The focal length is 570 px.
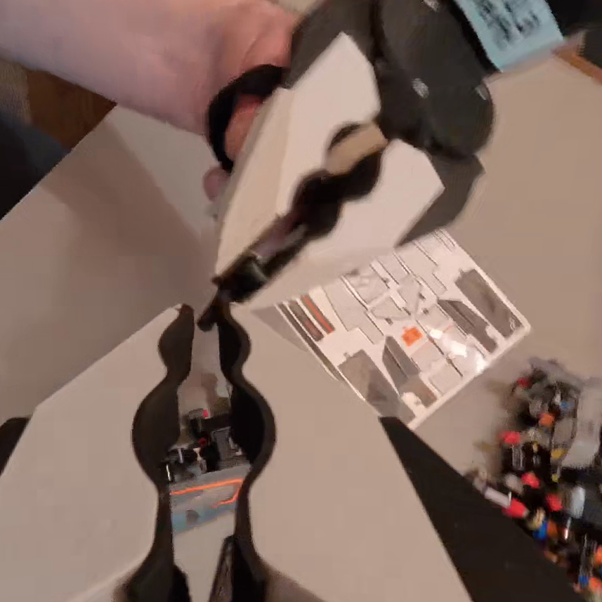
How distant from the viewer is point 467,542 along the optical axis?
0.07 m

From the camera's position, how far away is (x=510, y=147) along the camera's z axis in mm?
536

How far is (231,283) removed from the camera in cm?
16.0

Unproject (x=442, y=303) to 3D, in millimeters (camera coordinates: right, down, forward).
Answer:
(96, 6, 429)

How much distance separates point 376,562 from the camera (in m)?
0.07

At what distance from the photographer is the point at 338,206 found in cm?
18.7

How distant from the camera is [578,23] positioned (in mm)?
223

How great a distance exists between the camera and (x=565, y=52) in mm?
622

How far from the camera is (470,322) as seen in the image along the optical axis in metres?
0.43

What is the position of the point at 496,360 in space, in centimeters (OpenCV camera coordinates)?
(13.1, 4.6, 42.3)

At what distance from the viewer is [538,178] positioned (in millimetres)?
530
